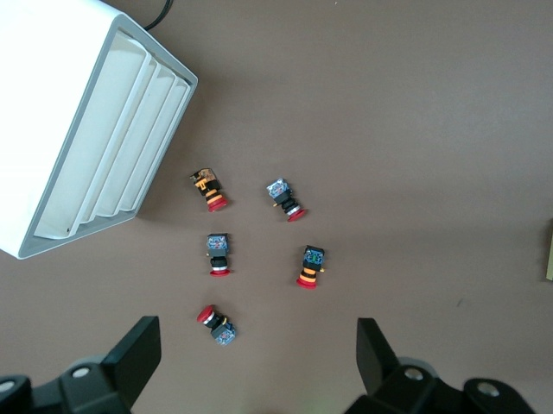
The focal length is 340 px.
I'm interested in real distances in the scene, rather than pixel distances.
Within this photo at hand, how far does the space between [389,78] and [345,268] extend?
353 mm

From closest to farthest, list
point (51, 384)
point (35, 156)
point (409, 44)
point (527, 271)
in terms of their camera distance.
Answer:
point (51, 384) → point (35, 156) → point (409, 44) → point (527, 271)

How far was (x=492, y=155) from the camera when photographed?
1.979ft

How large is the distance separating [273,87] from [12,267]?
616 mm

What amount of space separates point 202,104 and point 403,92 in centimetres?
35.7

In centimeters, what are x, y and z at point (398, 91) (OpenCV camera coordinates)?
(21.1, -21.1, 58.9)

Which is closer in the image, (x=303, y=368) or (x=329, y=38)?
(x=329, y=38)

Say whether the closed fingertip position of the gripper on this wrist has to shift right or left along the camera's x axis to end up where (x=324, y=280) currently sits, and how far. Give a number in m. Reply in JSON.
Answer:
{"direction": "right", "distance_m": 0.097}

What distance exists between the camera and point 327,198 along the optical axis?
0.619 meters

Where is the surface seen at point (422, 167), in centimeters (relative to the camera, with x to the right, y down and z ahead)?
(26.0, -7.9, 60.8)

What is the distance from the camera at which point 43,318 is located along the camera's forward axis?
0.669 meters

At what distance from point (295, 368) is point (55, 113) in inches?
23.46

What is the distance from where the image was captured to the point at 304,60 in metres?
0.583

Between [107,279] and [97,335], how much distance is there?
0.125m

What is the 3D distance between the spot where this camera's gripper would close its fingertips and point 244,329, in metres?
0.530

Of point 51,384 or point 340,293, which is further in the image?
point 340,293

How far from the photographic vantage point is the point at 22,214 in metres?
0.346

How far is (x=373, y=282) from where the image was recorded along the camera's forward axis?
0.642 m

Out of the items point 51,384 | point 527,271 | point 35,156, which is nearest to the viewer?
point 51,384

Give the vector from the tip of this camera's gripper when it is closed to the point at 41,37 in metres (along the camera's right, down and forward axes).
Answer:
(-0.218, -0.228, 0.154)

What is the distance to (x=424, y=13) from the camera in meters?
0.568

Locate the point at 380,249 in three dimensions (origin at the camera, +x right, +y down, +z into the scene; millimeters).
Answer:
(191, 74, 632)

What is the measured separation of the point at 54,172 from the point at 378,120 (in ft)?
1.634

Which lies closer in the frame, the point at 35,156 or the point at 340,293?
the point at 35,156

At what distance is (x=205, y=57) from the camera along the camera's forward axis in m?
0.586

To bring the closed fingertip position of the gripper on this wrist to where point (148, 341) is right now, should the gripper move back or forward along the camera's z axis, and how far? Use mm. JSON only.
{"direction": "back", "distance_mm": 25}

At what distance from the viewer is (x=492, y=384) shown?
96 mm
